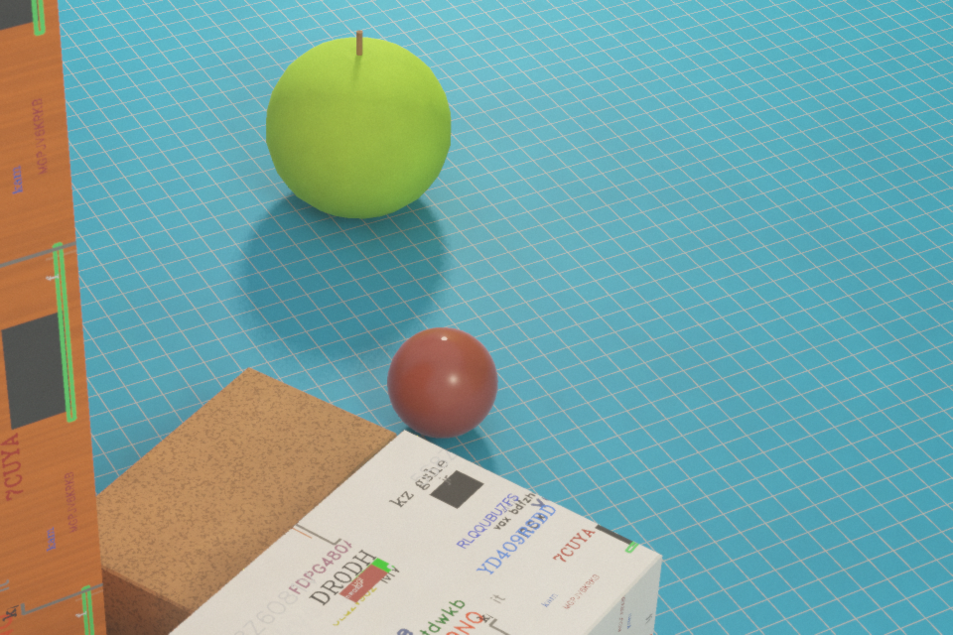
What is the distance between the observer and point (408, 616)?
0.708 m

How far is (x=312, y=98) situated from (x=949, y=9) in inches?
13.85

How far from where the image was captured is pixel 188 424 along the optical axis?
2.673 feet

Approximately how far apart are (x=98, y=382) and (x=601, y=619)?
0.838 ft

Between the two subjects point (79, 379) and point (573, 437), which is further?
point (573, 437)

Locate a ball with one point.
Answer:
[442, 382]

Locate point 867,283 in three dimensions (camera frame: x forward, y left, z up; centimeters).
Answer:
(95.2, -15.5, 1.4)

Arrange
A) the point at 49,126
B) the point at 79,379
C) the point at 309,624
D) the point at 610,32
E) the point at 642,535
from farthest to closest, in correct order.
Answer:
the point at 610,32 > the point at 642,535 > the point at 309,624 > the point at 79,379 > the point at 49,126

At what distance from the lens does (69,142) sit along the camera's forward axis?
101.0cm

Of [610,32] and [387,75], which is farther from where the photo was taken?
[610,32]

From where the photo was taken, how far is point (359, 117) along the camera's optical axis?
92.8cm

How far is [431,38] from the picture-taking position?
3.573 ft

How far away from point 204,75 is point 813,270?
28.7cm

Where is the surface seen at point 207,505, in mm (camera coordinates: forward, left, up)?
(783, 88, -61)

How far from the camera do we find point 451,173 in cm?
100.3

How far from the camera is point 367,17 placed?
1.102 meters

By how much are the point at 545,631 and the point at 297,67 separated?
32.1cm

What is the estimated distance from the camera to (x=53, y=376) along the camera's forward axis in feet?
2.145
